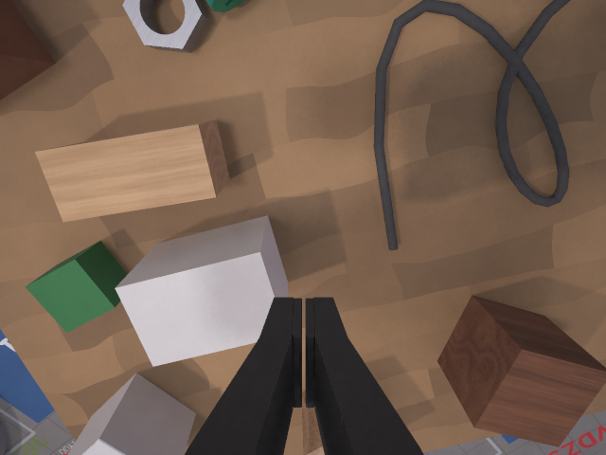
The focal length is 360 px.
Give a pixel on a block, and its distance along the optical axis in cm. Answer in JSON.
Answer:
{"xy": [135, 171], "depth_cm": 13.8}

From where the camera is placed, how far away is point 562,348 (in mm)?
170

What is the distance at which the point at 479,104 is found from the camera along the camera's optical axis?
166mm

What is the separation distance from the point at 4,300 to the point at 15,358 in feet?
0.129

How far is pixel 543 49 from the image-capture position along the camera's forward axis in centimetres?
15.9

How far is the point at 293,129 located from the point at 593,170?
14.8cm

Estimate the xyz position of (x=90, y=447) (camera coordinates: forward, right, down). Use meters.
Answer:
(0.170, -0.099, 0.103)

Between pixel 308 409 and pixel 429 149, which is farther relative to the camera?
pixel 308 409

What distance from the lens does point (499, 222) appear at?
18.5 centimetres

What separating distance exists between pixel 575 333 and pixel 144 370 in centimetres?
24.9

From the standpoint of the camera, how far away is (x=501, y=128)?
165mm

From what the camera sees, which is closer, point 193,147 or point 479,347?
point 193,147

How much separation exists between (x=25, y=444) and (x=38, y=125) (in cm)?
20.1

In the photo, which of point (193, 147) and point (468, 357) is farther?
point (468, 357)

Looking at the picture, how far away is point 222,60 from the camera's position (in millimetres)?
157

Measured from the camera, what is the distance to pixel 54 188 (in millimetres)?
139

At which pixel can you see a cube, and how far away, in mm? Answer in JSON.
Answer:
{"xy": [136, 424], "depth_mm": 187}

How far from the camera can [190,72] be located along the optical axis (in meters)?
0.158

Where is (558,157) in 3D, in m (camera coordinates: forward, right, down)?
(0.172, 0.121, -0.033)

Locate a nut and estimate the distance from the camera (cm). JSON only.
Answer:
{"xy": [173, 41], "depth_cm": 14.2}
